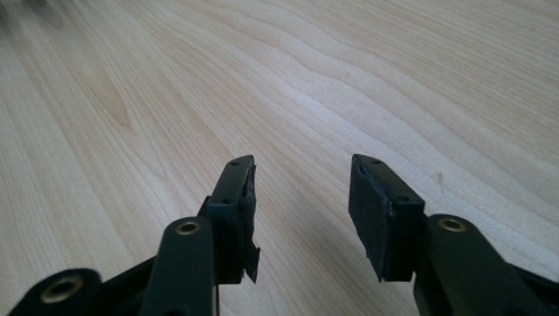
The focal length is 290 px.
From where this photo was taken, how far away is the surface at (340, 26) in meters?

0.185 m

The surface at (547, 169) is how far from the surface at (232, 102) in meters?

0.162 m

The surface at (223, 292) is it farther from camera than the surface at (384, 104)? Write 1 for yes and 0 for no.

0

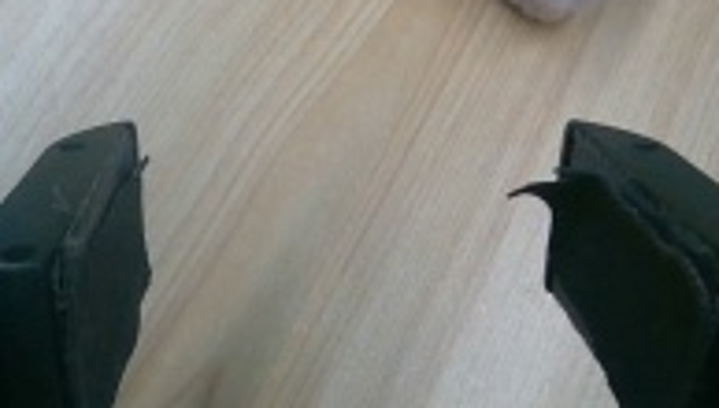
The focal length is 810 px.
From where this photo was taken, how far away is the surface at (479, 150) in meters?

0.191 m

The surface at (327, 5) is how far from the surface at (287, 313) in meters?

0.077 m

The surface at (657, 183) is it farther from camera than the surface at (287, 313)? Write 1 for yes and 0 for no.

0

